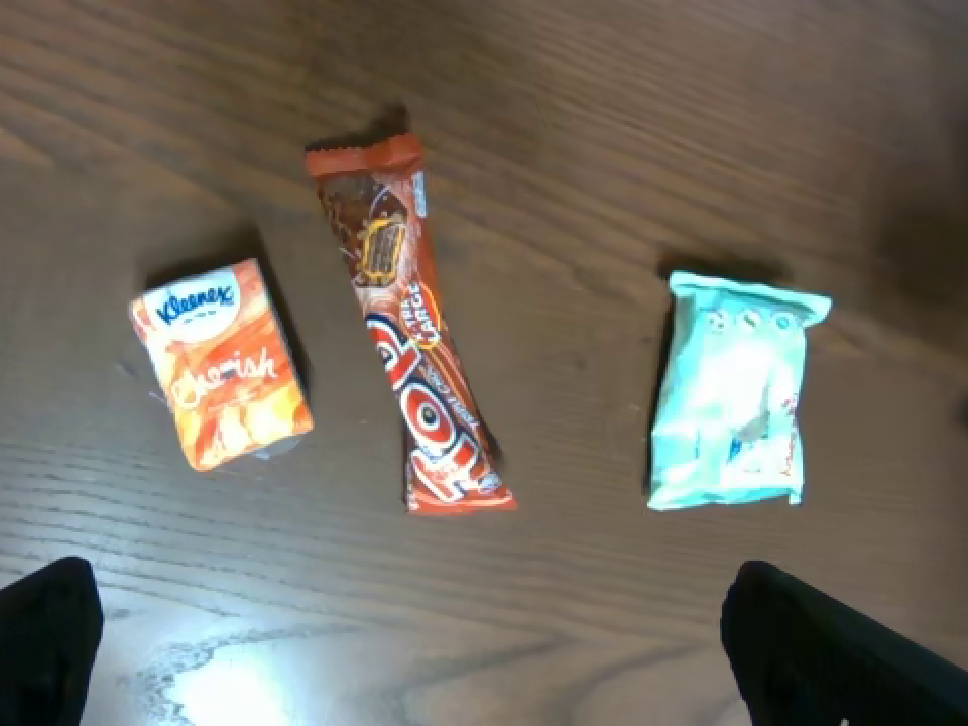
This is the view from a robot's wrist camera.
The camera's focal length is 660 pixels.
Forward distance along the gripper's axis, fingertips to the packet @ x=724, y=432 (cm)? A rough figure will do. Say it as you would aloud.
twenty-one centimetres
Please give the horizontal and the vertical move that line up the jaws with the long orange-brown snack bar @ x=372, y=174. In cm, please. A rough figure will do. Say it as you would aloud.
two centimetres left, two centimetres up
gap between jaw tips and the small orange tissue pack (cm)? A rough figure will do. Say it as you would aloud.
nineteen centimetres
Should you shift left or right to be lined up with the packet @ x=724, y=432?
right
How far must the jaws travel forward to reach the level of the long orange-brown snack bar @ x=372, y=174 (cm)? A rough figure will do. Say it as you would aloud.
twenty-one centimetres
